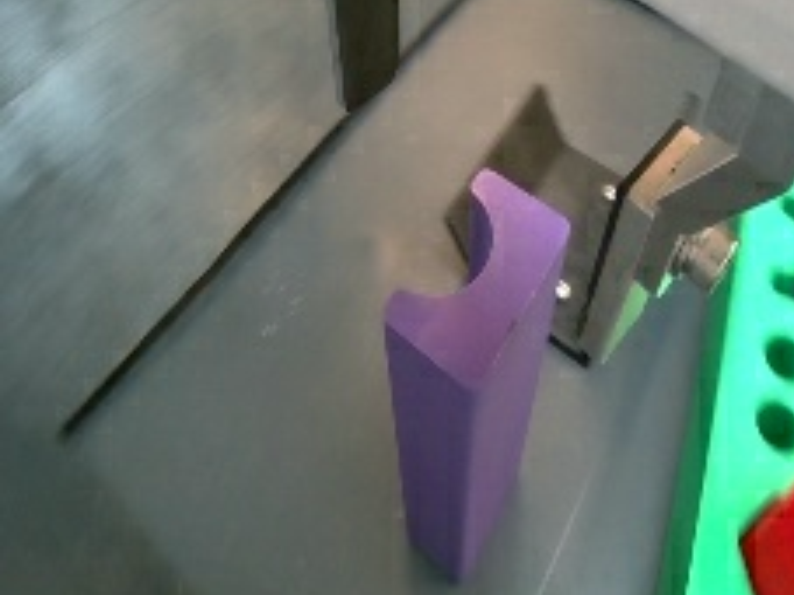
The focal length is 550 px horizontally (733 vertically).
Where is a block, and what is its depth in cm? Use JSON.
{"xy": [463, 365], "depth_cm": 15.7}
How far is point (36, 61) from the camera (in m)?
0.305
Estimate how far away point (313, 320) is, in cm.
34.4
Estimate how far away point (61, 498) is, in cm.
26.9
